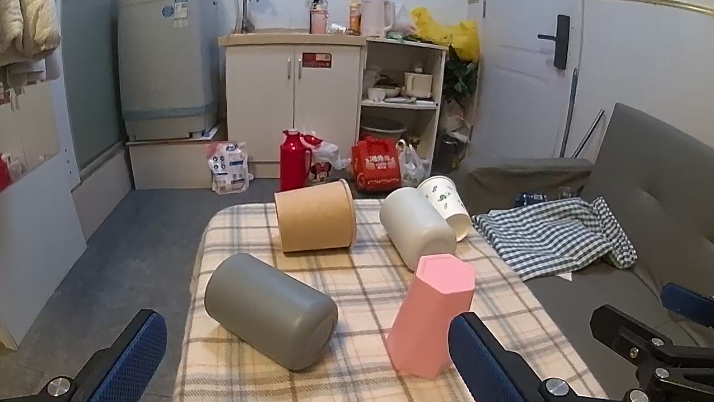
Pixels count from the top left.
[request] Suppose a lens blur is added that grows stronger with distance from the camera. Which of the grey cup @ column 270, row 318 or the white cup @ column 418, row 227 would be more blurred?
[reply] the white cup
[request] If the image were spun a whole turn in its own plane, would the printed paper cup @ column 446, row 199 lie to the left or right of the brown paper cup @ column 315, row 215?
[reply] right
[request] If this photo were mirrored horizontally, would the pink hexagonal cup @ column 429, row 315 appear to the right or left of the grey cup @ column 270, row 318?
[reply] left
